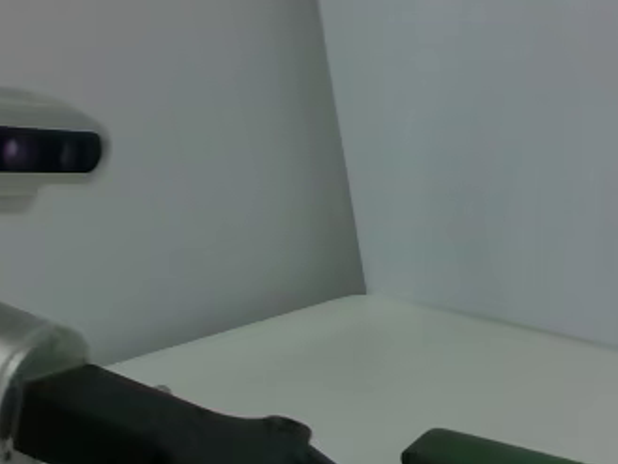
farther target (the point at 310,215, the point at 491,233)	The point at 310,215
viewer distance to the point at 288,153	0.90 meters
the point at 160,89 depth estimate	0.84 meters
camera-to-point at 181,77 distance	0.85 meters
